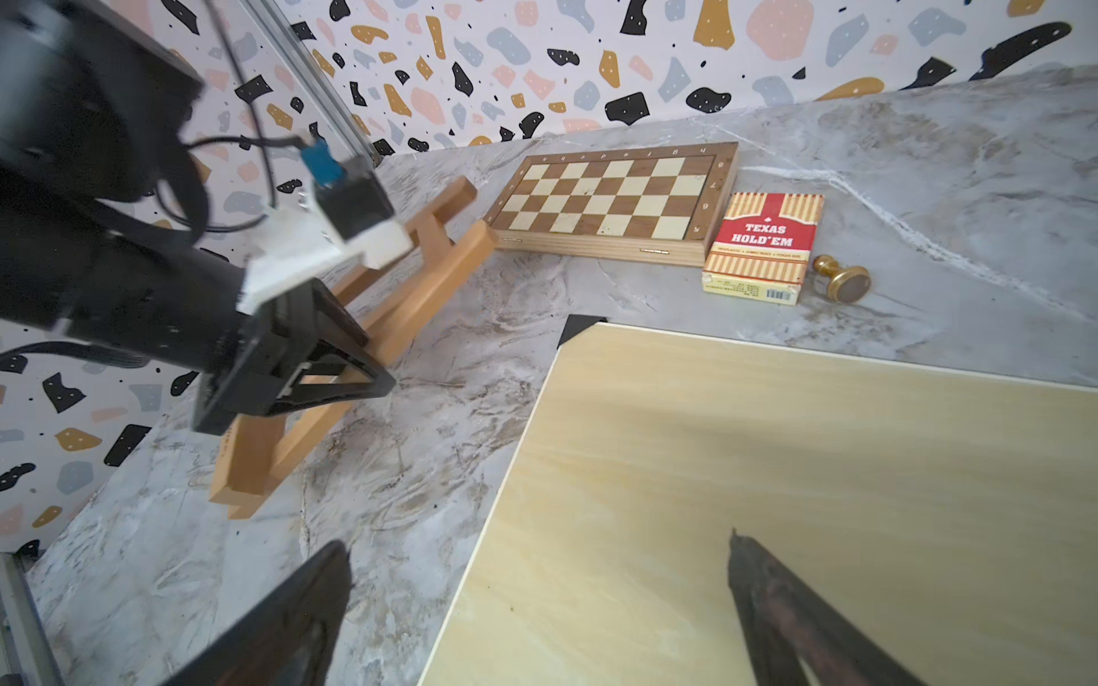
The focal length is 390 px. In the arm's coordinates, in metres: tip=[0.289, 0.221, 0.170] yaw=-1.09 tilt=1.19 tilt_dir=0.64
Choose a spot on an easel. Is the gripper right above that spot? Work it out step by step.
Easel: at (261, 453)
Spot straight below the gripper: (644, 629)
Error right in the picture ≈ -0.243 m
Error up in the picture ≈ 0.095 m
Picture right, in the arm's axes = (cos(yaw), sin(yaw)) = (cos(-1.09), sin(-1.09)) = (0.462, -0.887)
Picture up, in the arm's axes = (-sin(yaw), cos(yaw)) = (0.887, 0.462)
Move = error right * picture right + error up * picture up = -0.243 * (0.462, -0.887) + 0.095 * (0.887, 0.462) = (-0.028, 0.259) m
Target = tip + move = (0.289, 0.221) + (-0.028, 0.259) = (0.261, 0.480) m
Length of the move = sqrt((-0.028)^2 + 0.259^2) = 0.261 m
Lined up (within 0.02 m)? 0.261 >= 0.02, so no
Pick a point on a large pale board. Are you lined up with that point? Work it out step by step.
Large pale board: at (912, 482)
Spot straight below the gripper: (644, 629)
Error right in the picture ≈ 0.146 m
Error up in the picture ≈ 0.056 m
Picture right, in the arm's axes = (cos(yaw), sin(yaw)) = (cos(-1.09), sin(-1.09)) = (0.462, -0.887)
Picture up, in the arm's axes = (-sin(yaw), cos(yaw)) = (0.887, 0.462)
Move = error right * picture right + error up * picture up = 0.146 * (0.462, -0.887) + 0.056 * (0.887, 0.462) = (0.117, -0.104) m
Target = tip + move = (0.289, 0.221) + (0.117, -0.104) = (0.406, 0.117) m
Length of the move = sqrt(0.117^2 + (-0.104)^2) = 0.157 m
Lined up (within 0.02 m)? 0.157 >= 0.02, so no
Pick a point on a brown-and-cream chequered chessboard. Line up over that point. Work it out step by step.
Brown-and-cream chequered chessboard: at (635, 203)
Spot straight below the gripper: (644, 629)
Error right in the picture ≈ 0.046 m, ignoring height (the point only appears left of the landing spot because of the viewpoint)
Error up in the picture ≈ 0.296 m
Picture right, in the arm's axes = (cos(yaw), sin(yaw)) = (cos(-1.09), sin(-1.09)) = (0.462, -0.887)
Picture up, in the arm's axes = (-sin(yaw), cos(yaw)) = (0.887, 0.462)
Move = error right * picture right + error up * picture up = 0.046 * (0.462, -0.887) + 0.296 * (0.887, 0.462) = (0.284, 0.096) m
Target = tip + move = (0.289, 0.221) + (0.284, 0.096) = (0.573, 0.317) m
Length of the move = sqrt(0.284^2 + 0.096^2) = 0.300 m
Lined up before the move (within 0.02 m)? 0.300 >= 0.02, so no
